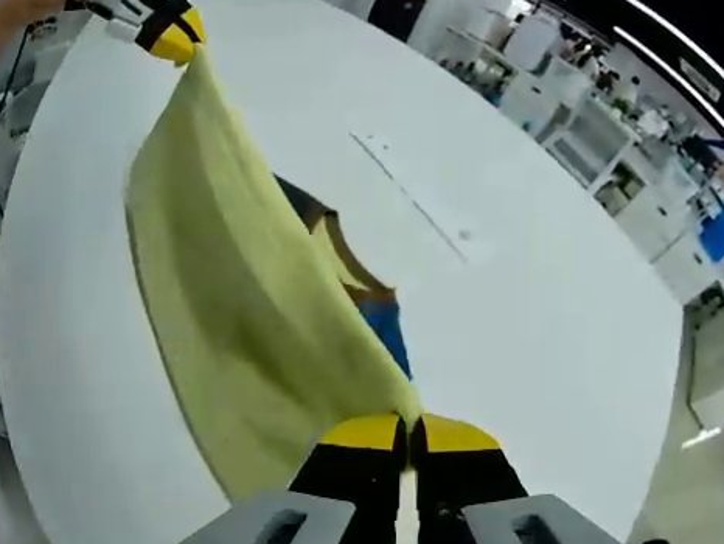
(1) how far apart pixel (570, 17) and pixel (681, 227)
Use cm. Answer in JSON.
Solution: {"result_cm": 580}
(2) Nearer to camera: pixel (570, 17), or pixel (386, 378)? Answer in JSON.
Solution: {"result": "pixel (386, 378)"}
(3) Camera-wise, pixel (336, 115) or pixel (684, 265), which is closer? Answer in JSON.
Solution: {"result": "pixel (336, 115)"}
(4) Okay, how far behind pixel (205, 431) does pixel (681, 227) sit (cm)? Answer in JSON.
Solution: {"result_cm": 108}
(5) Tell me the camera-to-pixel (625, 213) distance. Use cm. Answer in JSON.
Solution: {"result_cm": 158}
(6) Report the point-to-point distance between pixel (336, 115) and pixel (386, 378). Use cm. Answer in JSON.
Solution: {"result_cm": 52}
